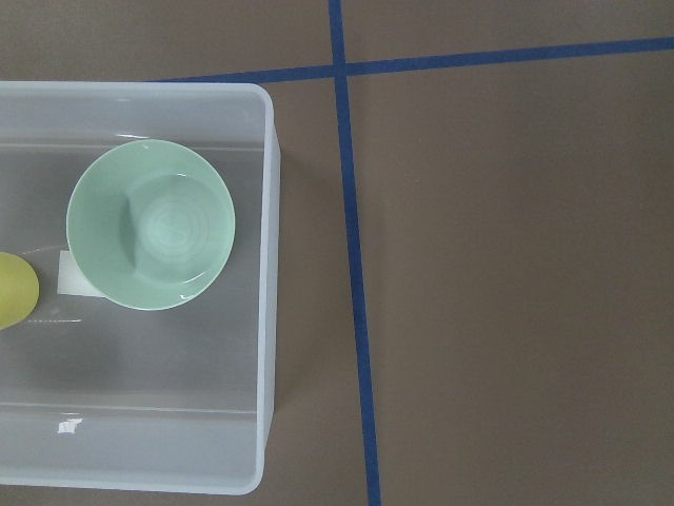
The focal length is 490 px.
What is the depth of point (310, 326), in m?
0.382
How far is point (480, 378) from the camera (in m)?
0.379
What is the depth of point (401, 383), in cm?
38.0
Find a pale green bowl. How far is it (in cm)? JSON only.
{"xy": [151, 218], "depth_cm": 38.5}
